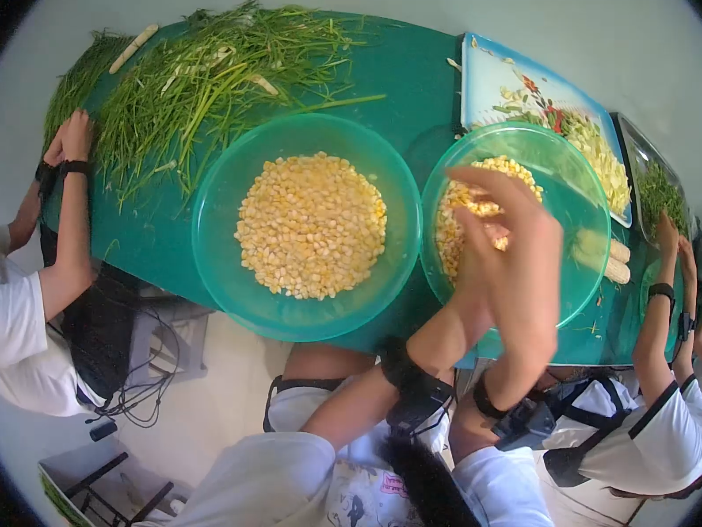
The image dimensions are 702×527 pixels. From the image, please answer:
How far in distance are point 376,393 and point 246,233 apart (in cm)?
23.4

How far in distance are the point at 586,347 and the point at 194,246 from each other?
598 mm

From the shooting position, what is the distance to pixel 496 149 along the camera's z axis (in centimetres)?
33.3

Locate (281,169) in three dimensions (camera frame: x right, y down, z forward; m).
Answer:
(-0.085, -0.114, 0.311)

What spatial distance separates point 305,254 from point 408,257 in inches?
4.59

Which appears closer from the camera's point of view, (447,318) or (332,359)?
(447,318)

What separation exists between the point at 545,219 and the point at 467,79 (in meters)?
0.353

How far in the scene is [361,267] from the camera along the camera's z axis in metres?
0.308

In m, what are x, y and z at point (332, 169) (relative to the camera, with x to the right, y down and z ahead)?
(-0.023, -0.111, 0.306)

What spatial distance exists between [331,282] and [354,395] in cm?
12.8

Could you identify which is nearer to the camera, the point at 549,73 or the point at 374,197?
the point at 374,197

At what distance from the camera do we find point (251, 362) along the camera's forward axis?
97.4cm

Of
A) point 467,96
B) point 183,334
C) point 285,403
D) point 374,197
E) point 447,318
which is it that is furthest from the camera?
point 183,334

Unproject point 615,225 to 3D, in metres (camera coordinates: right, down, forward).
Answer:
(0.493, -0.067, 0.319)

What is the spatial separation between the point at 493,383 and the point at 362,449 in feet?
0.798

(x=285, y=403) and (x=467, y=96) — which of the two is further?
(x=285, y=403)

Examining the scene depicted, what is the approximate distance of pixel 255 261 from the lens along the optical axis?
307 millimetres

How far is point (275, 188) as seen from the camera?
12.04 inches

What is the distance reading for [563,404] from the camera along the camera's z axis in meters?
0.425

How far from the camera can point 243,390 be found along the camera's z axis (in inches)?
35.90

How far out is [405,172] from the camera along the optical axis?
0.862 ft

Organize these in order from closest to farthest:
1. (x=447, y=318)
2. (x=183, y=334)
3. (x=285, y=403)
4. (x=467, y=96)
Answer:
(x=447, y=318), (x=467, y=96), (x=285, y=403), (x=183, y=334)

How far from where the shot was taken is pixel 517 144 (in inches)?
13.39
